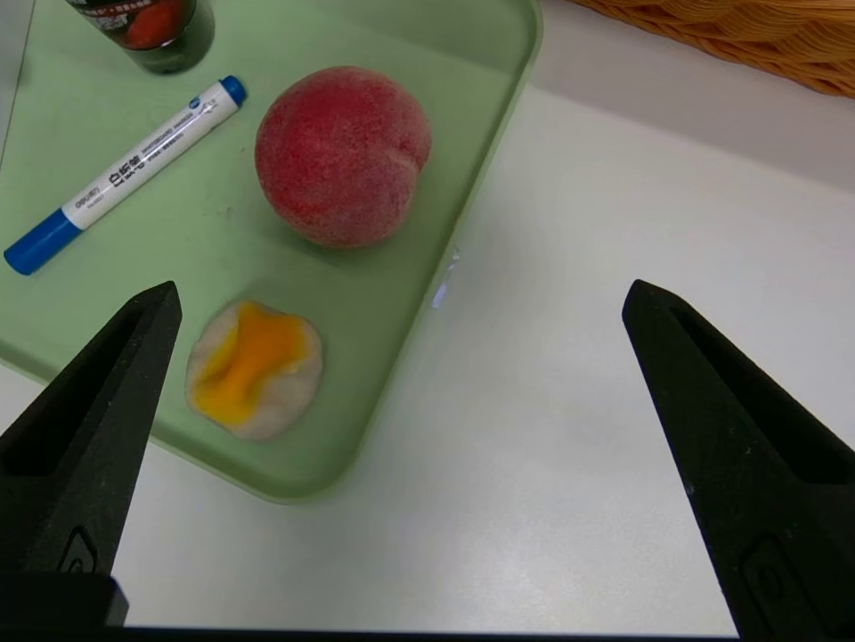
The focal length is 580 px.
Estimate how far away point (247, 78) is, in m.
0.293
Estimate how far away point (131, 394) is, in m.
0.092
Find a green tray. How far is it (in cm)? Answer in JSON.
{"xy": [197, 234], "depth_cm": 28.9}
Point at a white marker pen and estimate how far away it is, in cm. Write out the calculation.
Location: (216, 103)
Opposite edges: (11, 266), (241, 84)
Apparent span = √((241 - 11)² + (266 - 84)²) = 293 px
Real span ≈ 14.5 cm
Depth = focal length · real span / apparent span = 580 · 14.5 / 293 = 28.7 cm
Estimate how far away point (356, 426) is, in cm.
26.8
